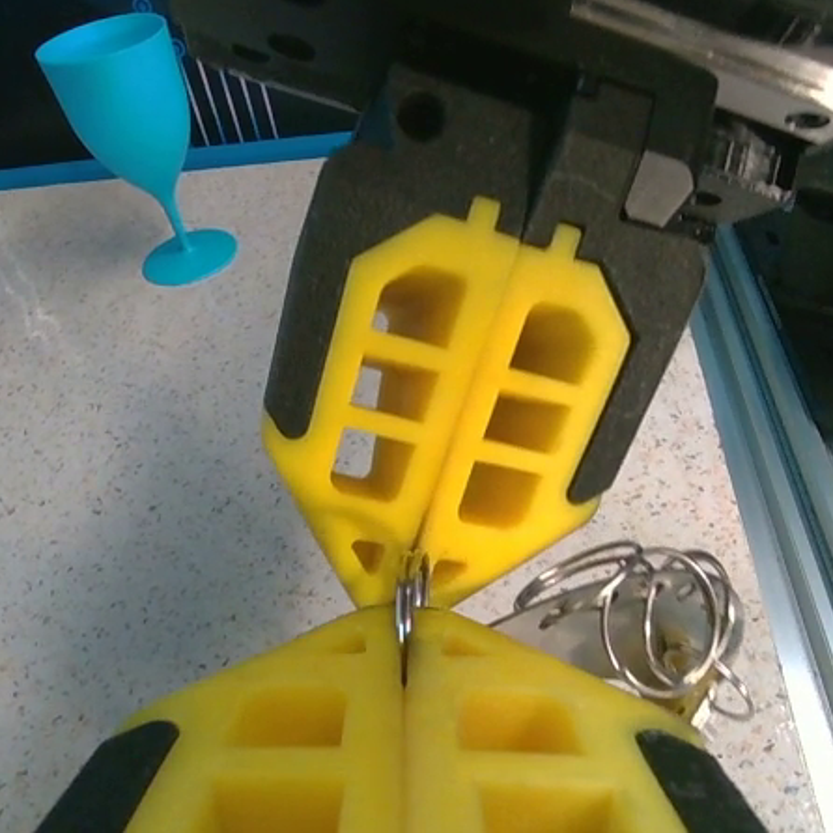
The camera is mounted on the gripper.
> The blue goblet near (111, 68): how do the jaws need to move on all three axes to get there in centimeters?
left 17.5 / up 4.5 / forward 38.9
